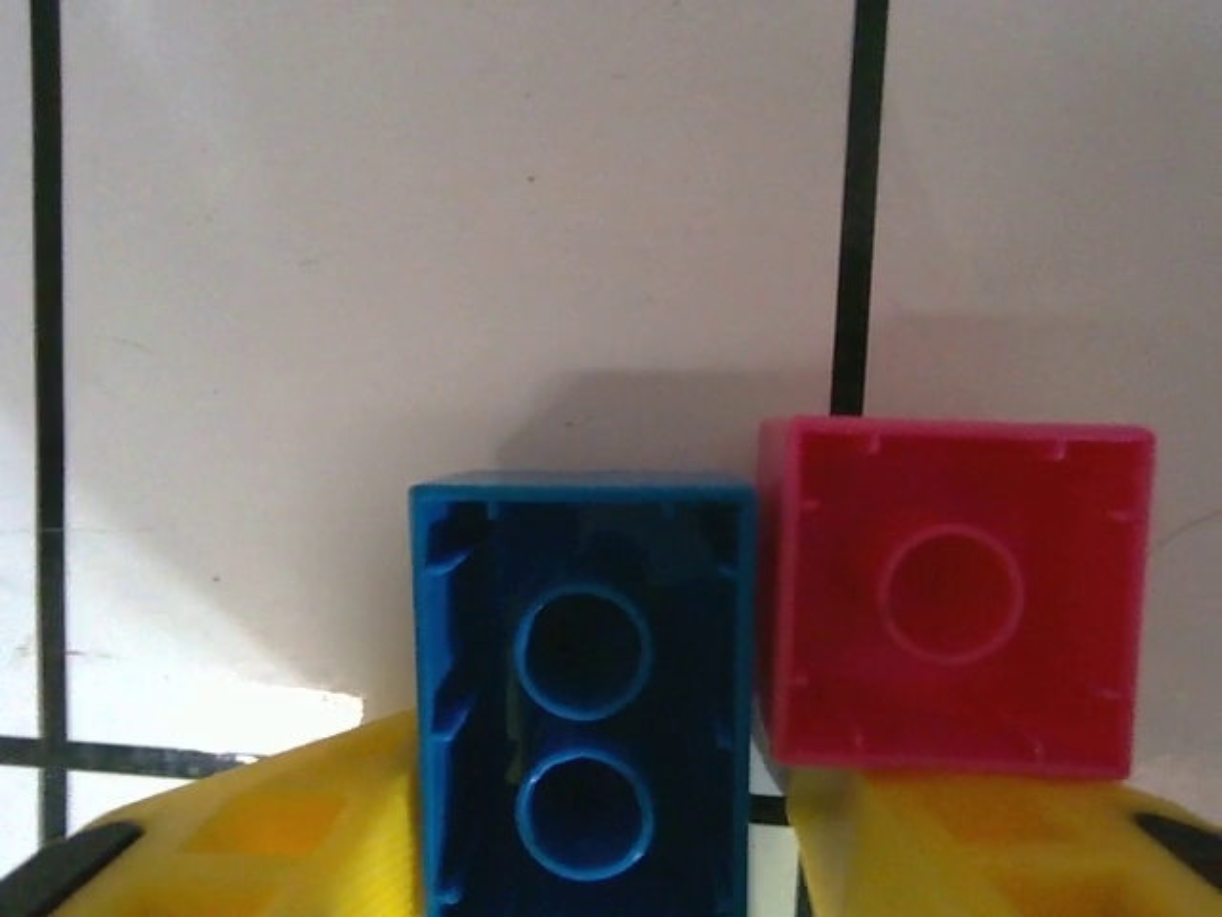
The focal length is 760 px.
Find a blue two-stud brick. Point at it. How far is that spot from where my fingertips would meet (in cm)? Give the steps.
Where the fingertips would meet: at (627, 745), depth ≈ 9.3 cm
Blue two-stud brick: at (583, 600), depth ≈ 9.0 cm
Forward = object depth - fingertip depth = 9.0 - 9.3 = -0.3 cm
Right of the fingertips ≈ -0.5 cm
Down from the fingertips ≈ -1.8 cm
Distance = sqrt(forward^2 + right^2 + down^2) = sqrt((-0.3)^2 + (-0.5)^2 + (-1.8)^2) = 1.9 cm
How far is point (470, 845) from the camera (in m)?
0.087
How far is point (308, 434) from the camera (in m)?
0.093
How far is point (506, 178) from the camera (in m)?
0.090
